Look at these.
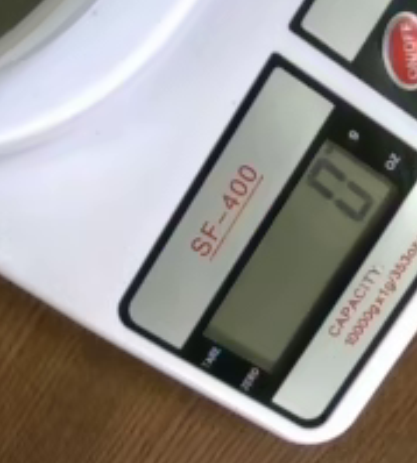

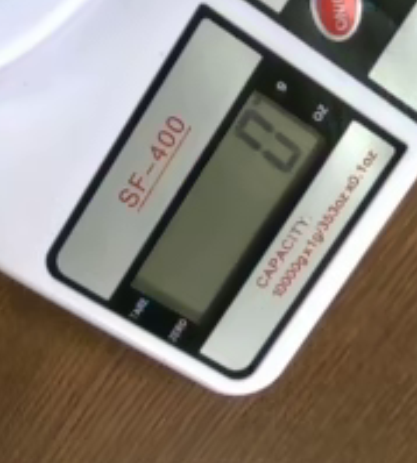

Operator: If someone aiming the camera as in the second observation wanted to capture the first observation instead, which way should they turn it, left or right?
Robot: left
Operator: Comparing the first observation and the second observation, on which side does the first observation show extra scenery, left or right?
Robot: left
